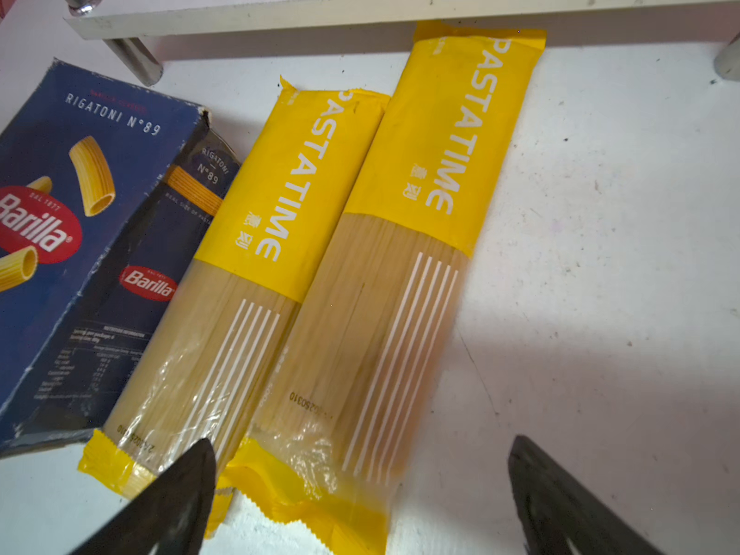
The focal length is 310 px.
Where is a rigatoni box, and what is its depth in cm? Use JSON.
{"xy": [67, 230], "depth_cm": 17.2}
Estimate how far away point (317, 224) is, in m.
0.20
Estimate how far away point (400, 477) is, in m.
0.15
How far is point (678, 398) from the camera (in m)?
0.15
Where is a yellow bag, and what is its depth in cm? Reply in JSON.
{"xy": [320, 459], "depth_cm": 14.8}
